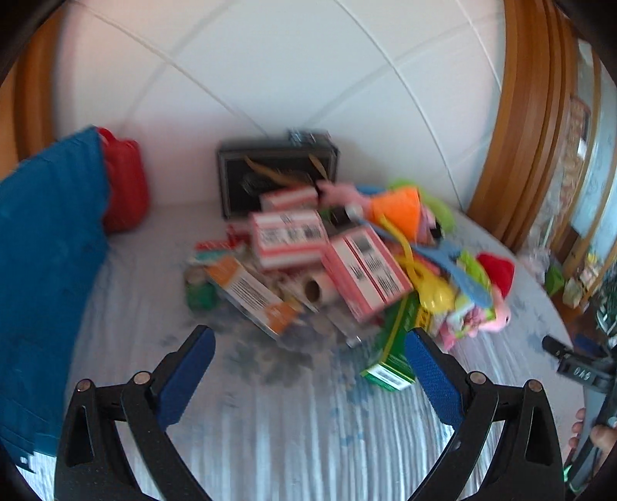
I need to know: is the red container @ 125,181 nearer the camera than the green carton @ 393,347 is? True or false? false
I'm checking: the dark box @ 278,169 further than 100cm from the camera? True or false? false
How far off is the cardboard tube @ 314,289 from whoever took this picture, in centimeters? approximately 36.3cm
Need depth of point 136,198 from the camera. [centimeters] approximately 46.3cm
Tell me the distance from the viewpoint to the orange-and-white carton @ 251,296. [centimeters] approximately 32.0cm
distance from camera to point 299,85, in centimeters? approximately 47.9cm
